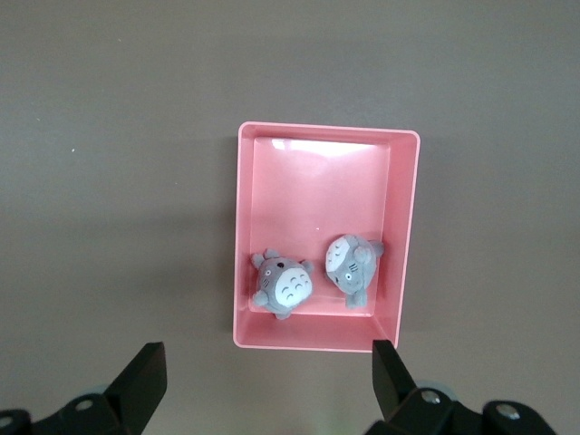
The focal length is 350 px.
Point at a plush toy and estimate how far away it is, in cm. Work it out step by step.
Pixel: (285, 283)
Edge pixels: (257, 284), (312, 284)
Span in pixels = 312 - 257 = 55 px
Actual span ≈ 8.4 cm
Distance = focal length · actual span / span in pixels = 350 · 8.4 / 55 = 53.5 cm
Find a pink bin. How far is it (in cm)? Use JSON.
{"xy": [317, 183], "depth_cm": 57.1}
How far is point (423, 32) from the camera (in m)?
0.532
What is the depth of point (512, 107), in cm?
55.2
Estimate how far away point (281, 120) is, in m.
0.553
